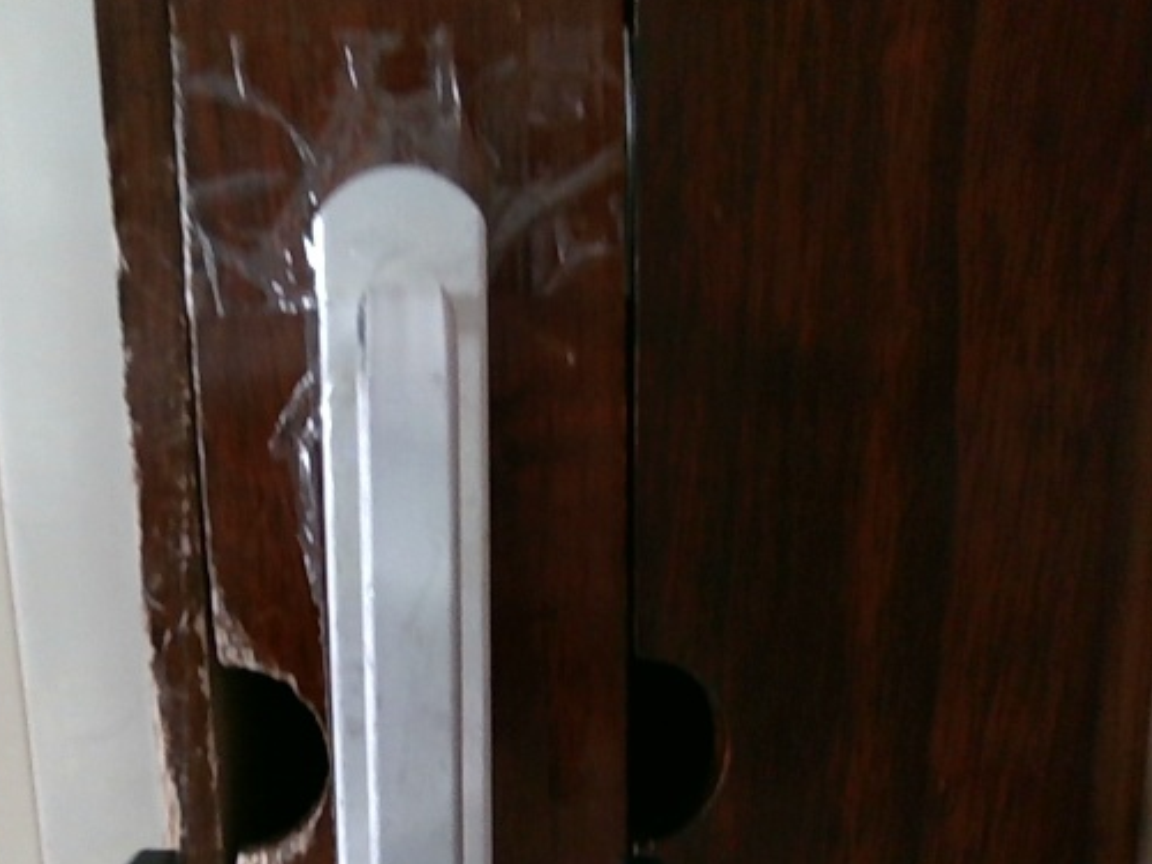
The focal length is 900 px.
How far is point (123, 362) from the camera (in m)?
0.174
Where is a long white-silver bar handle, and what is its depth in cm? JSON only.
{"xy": [402, 630], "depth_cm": 15.8}
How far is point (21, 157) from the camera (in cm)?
16.7
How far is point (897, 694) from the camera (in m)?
0.186
